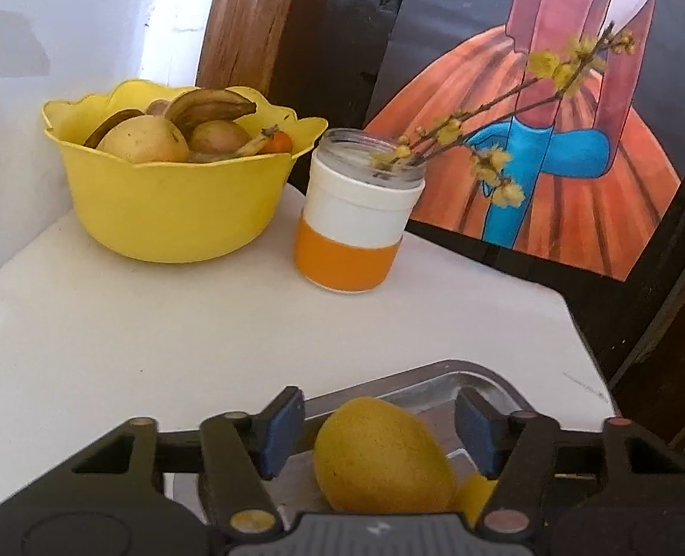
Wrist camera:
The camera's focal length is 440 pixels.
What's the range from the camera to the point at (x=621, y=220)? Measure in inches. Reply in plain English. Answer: The depth of the point at (x=621, y=220) is 25.4 in.
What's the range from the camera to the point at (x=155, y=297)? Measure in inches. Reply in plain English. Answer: The depth of the point at (x=155, y=297) is 10.2 in.
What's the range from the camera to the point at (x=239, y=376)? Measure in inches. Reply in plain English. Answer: The depth of the point at (x=239, y=376) is 8.9 in.
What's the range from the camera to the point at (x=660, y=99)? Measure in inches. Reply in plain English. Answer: The depth of the point at (x=660, y=99) is 20.5 in.
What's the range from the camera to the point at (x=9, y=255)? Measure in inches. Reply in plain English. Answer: The depth of the point at (x=9, y=255) is 9.6 in.
